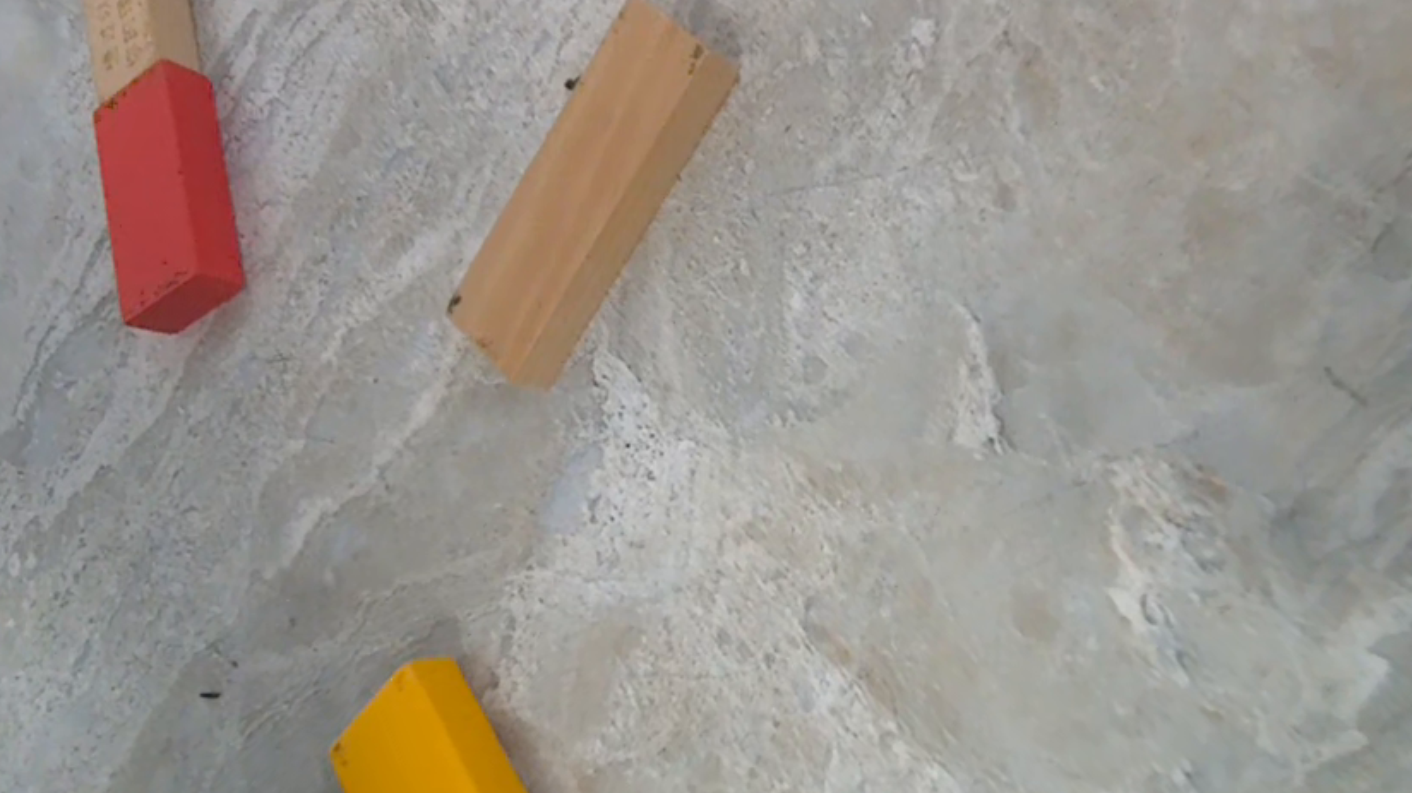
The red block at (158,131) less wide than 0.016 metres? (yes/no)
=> No.
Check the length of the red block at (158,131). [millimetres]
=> About 64 millimetres.
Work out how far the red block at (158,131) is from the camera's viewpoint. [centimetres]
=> It's roughly 29.8 centimetres from the lens.
